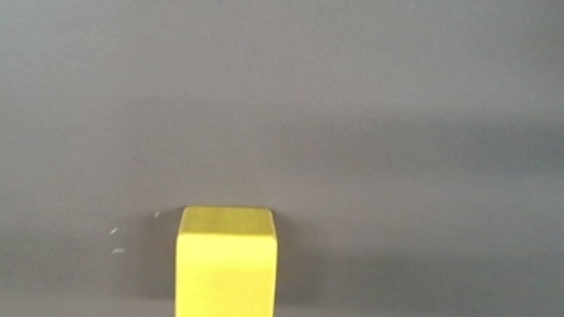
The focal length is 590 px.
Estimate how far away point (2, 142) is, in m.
0.328
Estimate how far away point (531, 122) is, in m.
0.318
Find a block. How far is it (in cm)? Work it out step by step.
Position in the image: (226, 268)
Edges: (174, 267), (276, 267)
Span in pixels = 276 - 174 = 102 px
True span ≈ 4.9 cm
Depth = focal length × true span / span in pixels = 590 × 4.9 / 102 = 28.3 cm
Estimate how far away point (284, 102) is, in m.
0.319
